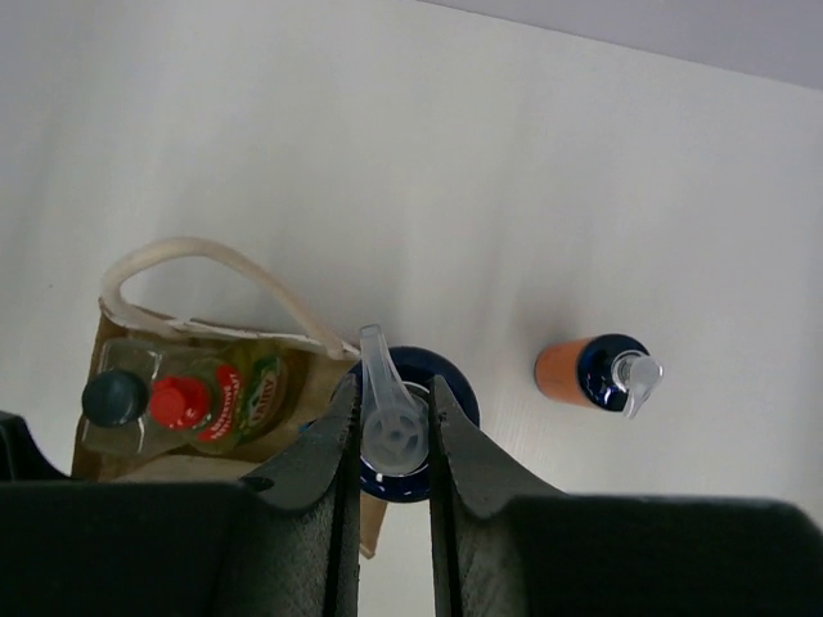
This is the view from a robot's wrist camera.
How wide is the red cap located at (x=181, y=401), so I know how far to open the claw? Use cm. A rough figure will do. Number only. 3
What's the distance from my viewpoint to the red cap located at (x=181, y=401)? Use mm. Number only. 280
